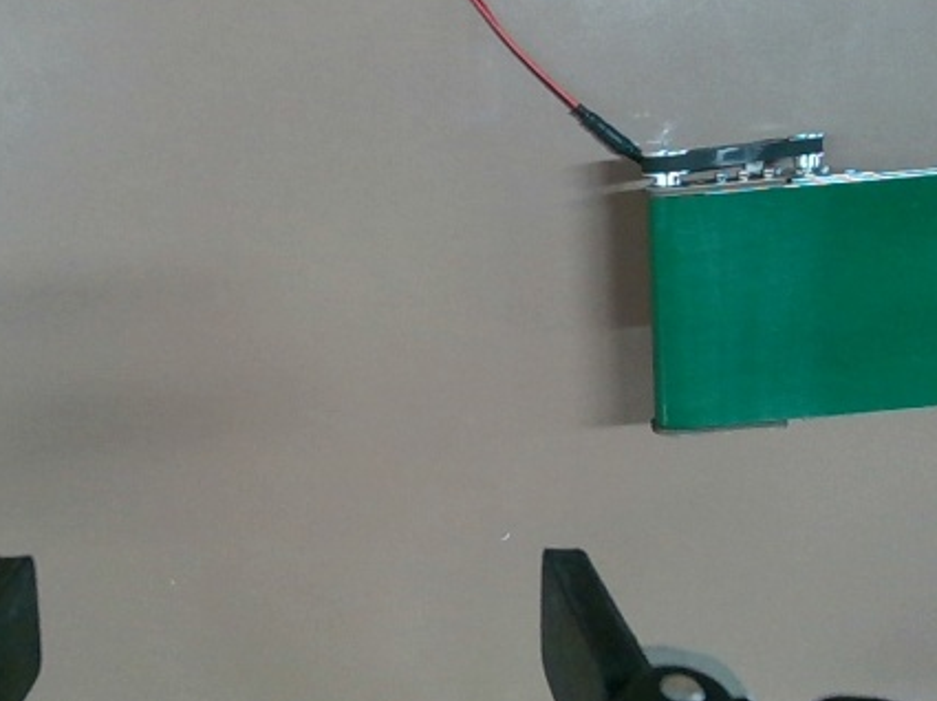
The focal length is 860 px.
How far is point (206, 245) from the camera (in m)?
0.589
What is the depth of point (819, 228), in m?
0.512
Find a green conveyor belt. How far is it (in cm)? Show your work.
Position in the image: (843, 294)
Edge pixels: (840, 174), (861, 412)
Size in the image = √((861 − 840)² + (412 − 174)²) = 239 px
Actual size ≈ 15.0 cm
Distance from the camera = focal length × actual size / size in the image = 860 × 15.0 / 239 = 54.0 cm
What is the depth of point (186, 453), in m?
0.615
